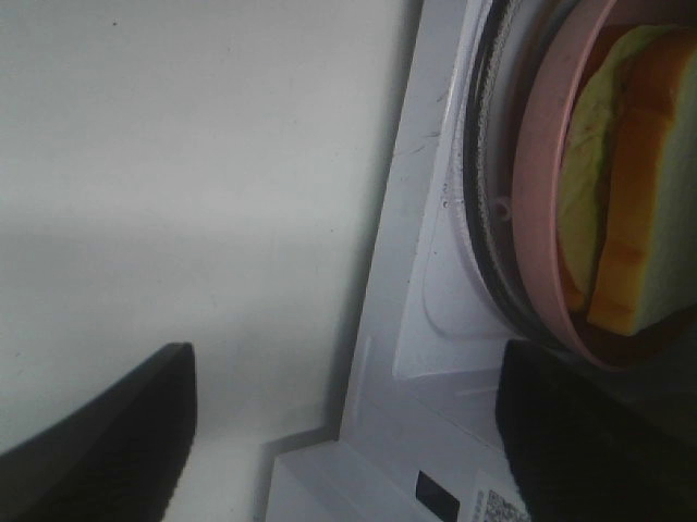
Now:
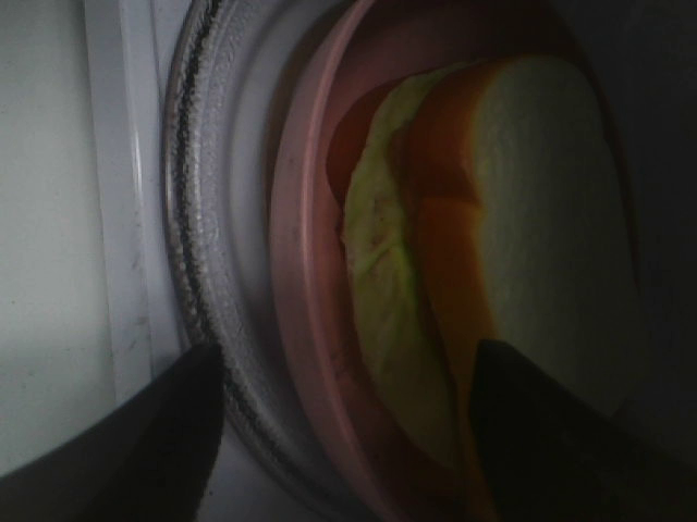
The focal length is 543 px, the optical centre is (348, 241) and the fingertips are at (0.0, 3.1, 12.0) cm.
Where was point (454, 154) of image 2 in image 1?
[666, 84]
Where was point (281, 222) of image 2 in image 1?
[546, 93]
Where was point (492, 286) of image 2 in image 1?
[663, 173]
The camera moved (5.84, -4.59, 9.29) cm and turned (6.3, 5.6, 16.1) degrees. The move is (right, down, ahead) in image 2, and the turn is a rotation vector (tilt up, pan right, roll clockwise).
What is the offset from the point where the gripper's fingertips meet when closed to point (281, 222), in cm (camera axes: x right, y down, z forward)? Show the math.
Same point in image 1: (546, 93)
Lens distortion: small
With the camera's turn undone = (546, 93) rotated by (-6.3, -5.6, -16.1) degrees = (446, 119)
Shift in x = 446 − 281 = 165 px
Pixels from centre = 446 − 348 = 98 px
Depth = (focal length × move right − pixels from centre × move ahead) ÷ shift = (543 × 5.84 − 98 × 9.29) ÷ 165 = (3171.12 − 910.42) ÷ 165 = 2260.7 ÷ 165 = 13.7 cm
Right of the camera = (x − centre x) × depth ÷ focal length = (281 − 348) × 13.7 ÷ 543 = -1.7 cm
Down from the camera = (y − centre y) × depth ÷ focal length = (222 − 241) × 13.7 ÷ 543 = -0.5 cm
Offset = (right, down, depth) − fingertips = (-1.7, -0.5, 13.7) − (0.0, 3.1, 12.0) = (-1.7, -3.6, 1.7) cm
Between the fingers? no
